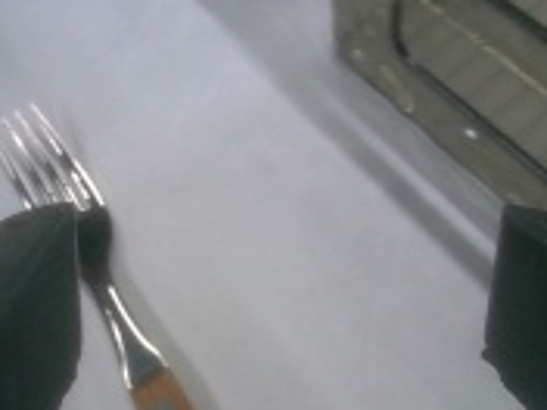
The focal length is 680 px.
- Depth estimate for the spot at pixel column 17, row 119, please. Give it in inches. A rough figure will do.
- Its depth is about 10in.
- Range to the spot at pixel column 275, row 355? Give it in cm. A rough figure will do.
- Approximately 20cm.
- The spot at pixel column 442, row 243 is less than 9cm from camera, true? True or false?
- False
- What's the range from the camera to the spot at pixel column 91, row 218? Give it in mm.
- I'd estimate 220mm.
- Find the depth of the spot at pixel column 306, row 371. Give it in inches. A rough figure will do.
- Looks like 8in.
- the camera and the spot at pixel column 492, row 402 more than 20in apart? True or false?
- False
